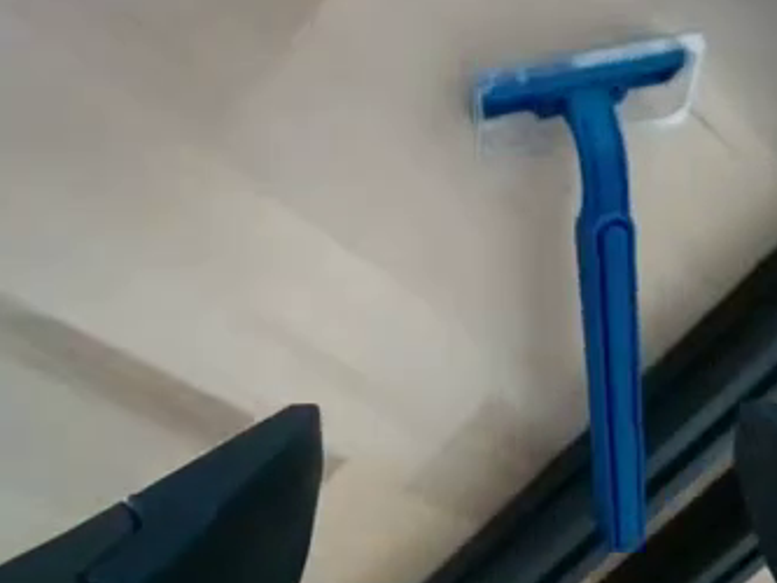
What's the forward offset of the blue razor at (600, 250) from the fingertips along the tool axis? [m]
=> Close to 0.040 m.
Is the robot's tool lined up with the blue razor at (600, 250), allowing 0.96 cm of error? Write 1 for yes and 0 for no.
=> 0
